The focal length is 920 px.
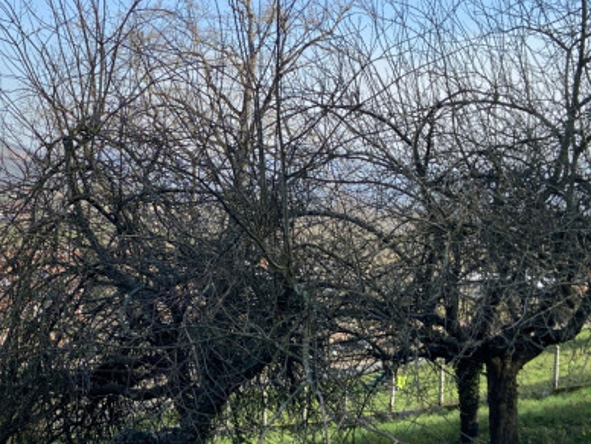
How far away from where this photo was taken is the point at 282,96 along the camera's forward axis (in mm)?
7182

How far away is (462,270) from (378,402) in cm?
121

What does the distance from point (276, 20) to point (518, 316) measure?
296 centimetres

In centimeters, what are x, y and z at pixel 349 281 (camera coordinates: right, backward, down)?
(38, -697, 44)

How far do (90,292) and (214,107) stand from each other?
5.96 feet

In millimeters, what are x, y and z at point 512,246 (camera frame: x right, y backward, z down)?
(1615, -7500, 190)

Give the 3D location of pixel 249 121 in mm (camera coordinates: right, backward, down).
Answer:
(-364, -7139, -772)

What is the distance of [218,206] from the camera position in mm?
7227

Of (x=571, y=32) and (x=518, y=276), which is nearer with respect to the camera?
(x=518, y=276)

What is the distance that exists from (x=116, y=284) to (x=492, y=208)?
3.04m

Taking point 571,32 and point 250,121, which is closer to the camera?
point 250,121

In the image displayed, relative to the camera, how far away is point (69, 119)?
7.28m

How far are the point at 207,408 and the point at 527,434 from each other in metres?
6.19

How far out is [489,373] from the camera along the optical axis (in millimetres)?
9227

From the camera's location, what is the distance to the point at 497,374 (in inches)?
361

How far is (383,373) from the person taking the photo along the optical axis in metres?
7.00

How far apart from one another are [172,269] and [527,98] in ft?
12.8

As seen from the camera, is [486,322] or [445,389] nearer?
[486,322]

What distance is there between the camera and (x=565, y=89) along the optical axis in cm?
870

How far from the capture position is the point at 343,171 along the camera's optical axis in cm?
777

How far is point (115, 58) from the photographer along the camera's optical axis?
285 inches
